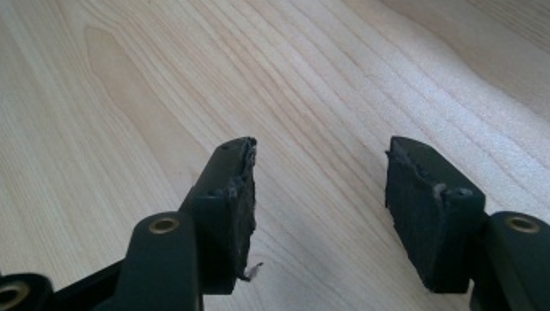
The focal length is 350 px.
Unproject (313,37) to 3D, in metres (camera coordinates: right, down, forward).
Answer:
(0.017, -0.051, 0.150)

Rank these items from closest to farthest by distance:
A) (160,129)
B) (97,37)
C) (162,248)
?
(162,248)
(160,129)
(97,37)

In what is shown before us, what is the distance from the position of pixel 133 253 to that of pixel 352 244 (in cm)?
8.4

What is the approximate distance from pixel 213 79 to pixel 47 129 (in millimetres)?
116

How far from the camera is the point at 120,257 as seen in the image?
0.171 metres

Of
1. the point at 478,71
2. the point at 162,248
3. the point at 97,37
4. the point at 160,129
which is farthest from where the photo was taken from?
the point at 97,37

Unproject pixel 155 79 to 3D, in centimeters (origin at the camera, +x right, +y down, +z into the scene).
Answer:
(-6.1, -3.9, 18.3)

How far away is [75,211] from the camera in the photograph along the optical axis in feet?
0.621

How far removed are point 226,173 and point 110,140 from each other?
129mm

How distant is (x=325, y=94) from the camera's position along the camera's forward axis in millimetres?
142

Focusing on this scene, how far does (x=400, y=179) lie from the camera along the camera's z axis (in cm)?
9.1

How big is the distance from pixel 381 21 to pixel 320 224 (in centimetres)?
8.5

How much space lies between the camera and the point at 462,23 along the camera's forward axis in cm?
12.5

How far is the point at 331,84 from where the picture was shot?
0.142 m

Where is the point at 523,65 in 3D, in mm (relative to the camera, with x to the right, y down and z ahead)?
(85, -31, 114)

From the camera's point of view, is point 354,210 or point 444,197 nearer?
point 444,197

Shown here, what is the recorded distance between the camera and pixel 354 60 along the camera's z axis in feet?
0.459

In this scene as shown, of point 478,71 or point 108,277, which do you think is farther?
point 478,71

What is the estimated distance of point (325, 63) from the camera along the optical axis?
0.476 ft

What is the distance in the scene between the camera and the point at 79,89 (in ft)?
0.678

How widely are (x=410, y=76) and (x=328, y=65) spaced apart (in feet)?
0.110

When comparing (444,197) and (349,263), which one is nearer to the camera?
(444,197)

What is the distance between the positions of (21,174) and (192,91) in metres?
0.126
